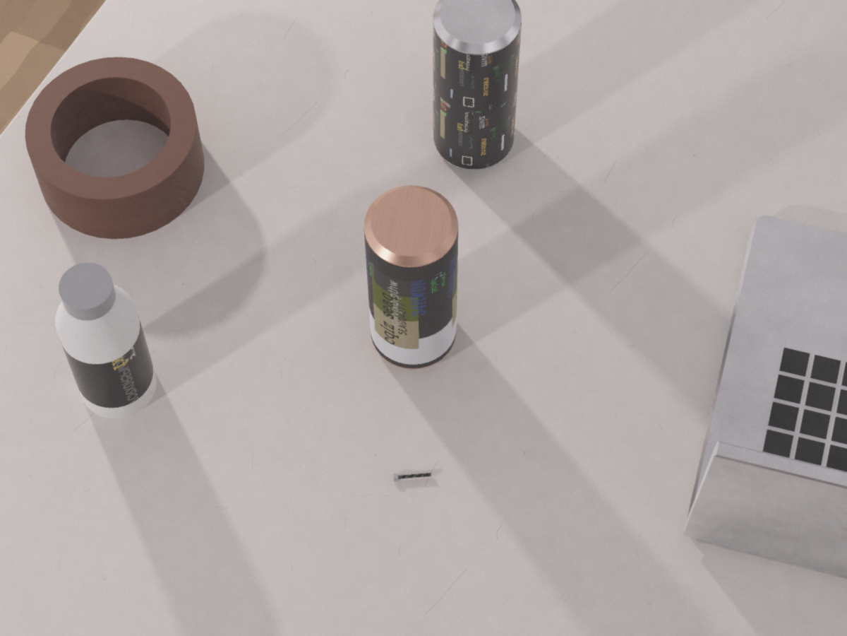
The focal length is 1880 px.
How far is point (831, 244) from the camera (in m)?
1.19
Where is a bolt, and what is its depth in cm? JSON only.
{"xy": [421, 475], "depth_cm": 112.1}
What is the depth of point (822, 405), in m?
1.13
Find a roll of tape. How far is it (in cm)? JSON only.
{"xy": [100, 104], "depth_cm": 122.7}
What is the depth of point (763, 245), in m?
1.18
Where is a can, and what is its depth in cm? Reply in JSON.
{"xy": [475, 80], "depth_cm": 113.4}
